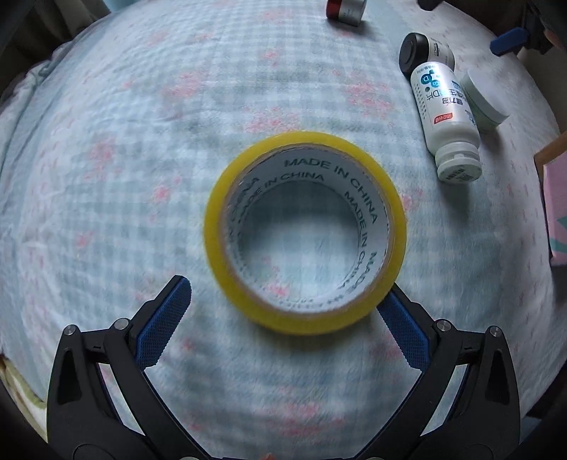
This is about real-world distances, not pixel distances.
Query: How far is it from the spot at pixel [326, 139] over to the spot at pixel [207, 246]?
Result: approx. 74 millimetres
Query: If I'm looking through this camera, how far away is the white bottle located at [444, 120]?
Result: approx. 114 millimetres
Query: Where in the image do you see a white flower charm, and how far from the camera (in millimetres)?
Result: not visible
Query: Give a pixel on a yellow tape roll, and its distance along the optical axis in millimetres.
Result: [305, 234], 128 millimetres
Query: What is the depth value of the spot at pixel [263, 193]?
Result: approx. 127 millimetres
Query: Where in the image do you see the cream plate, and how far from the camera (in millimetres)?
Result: not in the image
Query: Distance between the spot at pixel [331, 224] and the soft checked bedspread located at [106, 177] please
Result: approx. 186 millimetres
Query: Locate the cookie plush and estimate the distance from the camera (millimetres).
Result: not in frame
